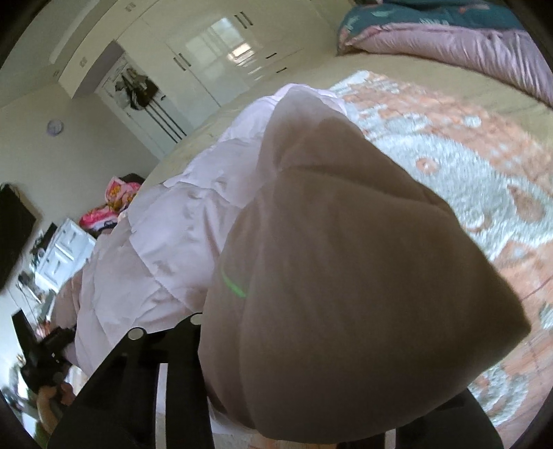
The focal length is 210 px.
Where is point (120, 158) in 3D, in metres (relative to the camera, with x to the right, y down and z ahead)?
(-2.058, -0.885, 2.174)

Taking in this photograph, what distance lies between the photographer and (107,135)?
6.676ft

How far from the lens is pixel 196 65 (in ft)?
5.63

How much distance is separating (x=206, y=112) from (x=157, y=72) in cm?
82.6

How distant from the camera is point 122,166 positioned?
216.6cm

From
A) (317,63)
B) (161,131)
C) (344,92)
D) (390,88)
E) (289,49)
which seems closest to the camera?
(390,88)

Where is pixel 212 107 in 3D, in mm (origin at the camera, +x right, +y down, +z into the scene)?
(-730, -1348, 2107)

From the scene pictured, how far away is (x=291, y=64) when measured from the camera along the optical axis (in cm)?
184.6

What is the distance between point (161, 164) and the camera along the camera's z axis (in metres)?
1.14

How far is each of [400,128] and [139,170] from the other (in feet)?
10.26

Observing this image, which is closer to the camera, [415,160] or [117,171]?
[415,160]

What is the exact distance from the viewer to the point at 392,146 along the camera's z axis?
0.20m

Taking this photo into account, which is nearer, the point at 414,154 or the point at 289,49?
the point at 414,154

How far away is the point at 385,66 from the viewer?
39.6 centimetres

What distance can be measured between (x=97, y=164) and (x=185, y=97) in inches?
51.48

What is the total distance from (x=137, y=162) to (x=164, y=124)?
677 millimetres

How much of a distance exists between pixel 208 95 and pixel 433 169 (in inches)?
97.99

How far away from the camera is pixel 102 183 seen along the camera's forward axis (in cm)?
178.1

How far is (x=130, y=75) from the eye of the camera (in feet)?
6.13

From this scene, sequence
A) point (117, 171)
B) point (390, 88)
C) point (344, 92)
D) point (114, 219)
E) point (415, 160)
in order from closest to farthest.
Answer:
point (415, 160)
point (390, 88)
point (344, 92)
point (114, 219)
point (117, 171)

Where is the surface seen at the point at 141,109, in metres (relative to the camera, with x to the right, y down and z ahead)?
(-1.937, -1.665, 2.281)

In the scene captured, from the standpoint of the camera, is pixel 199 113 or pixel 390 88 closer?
pixel 390 88

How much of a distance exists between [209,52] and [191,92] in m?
0.52
